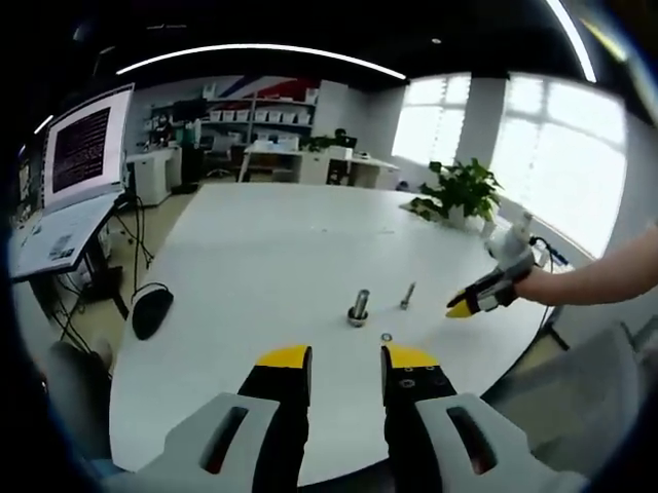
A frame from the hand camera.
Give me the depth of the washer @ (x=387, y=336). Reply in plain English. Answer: Roughly 348 mm.
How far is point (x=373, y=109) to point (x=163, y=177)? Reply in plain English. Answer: Just about 4977 mm.
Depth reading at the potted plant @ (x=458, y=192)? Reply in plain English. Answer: About 865 mm from the camera.
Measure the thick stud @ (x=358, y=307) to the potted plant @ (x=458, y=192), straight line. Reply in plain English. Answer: Best guess: 800 mm.
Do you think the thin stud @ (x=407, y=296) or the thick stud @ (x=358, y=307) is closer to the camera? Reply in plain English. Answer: the thick stud
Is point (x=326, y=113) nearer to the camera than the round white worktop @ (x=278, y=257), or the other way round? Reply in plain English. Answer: The round white worktop @ (x=278, y=257) is closest.
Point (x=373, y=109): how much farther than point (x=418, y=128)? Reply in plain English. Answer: The gap is 1276 mm.
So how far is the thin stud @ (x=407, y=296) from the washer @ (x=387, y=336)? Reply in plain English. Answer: It's about 96 mm.
